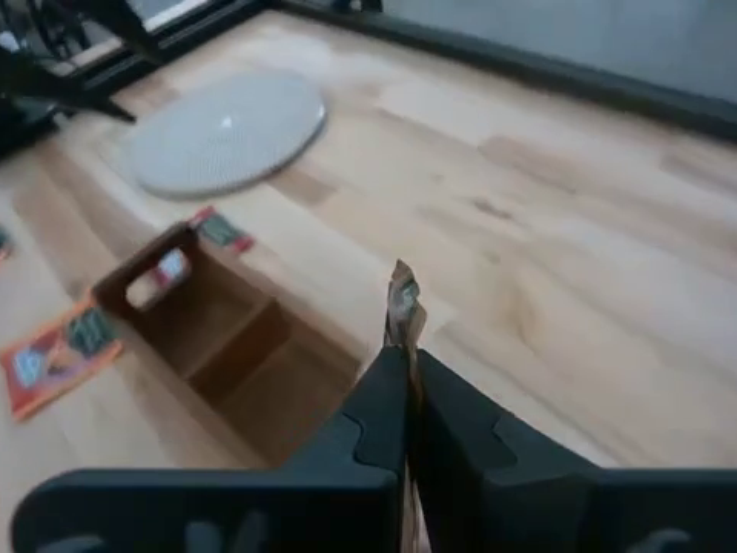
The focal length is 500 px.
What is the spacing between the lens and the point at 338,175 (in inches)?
16.03

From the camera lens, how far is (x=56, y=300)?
371 mm

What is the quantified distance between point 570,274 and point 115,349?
29.5cm

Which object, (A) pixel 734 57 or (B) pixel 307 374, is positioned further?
(A) pixel 734 57

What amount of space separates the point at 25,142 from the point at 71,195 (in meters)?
0.153

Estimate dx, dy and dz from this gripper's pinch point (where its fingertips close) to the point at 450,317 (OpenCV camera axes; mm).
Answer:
(41, 5, 191)

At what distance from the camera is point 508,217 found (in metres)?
0.344

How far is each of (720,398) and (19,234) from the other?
52.8 centimetres

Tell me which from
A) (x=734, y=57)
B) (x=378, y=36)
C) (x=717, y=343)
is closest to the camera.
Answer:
(x=717, y=343)

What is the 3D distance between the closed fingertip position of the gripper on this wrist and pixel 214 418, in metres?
0.148

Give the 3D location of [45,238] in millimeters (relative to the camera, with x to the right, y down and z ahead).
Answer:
(-281, -33, 424)

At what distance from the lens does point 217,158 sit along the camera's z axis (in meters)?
0.443

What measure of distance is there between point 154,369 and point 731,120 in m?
0.401

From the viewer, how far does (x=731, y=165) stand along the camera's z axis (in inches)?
13.34

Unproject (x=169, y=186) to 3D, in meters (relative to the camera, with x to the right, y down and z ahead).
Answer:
(-0.173, -0.078, 0.429)

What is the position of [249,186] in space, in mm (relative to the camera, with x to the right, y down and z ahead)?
(-101, -76, 419)

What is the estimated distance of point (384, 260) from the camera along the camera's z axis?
0.338 m

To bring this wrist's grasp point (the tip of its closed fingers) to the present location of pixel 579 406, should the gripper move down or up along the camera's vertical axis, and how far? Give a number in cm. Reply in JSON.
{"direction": "down", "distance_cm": 4.6}

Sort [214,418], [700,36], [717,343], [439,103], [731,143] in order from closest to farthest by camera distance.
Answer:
[214,418]
[717,343]
[731,143]
[439,103]
[700,36]

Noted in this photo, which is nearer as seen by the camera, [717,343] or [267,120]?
[717,343]

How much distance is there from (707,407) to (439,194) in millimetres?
211

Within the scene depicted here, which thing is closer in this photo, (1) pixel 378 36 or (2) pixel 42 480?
(2) pixel 42 480

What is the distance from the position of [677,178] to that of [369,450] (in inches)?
14.07

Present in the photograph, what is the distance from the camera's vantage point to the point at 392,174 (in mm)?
396

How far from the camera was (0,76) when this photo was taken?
20.3cm

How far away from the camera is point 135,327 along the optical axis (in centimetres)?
29.9

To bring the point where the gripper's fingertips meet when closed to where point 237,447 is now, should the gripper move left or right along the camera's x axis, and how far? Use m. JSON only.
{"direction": "left", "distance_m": 0.066}
